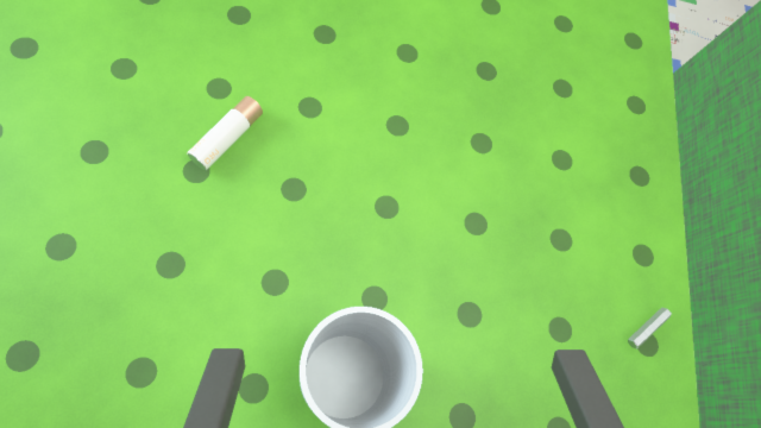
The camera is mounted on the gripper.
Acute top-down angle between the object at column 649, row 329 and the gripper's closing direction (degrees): 37°
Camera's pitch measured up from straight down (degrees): 22°
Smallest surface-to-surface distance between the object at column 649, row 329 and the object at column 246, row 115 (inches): 10.3 inches
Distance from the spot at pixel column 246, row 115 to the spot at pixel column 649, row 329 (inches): 10.8 inches
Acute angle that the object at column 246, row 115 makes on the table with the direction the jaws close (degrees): 54°
